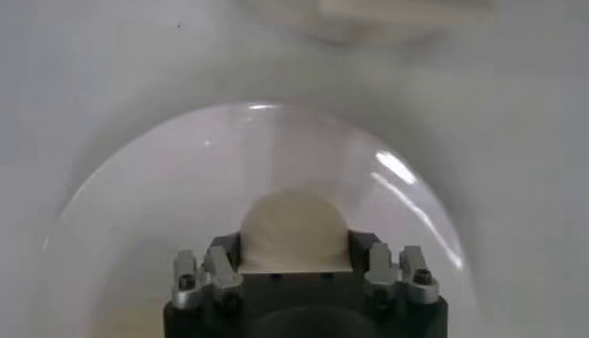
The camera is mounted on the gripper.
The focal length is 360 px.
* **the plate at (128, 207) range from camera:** 25.9 centimetres
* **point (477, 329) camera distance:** 27.1 centimetres
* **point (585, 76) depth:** 31.6 centimetres
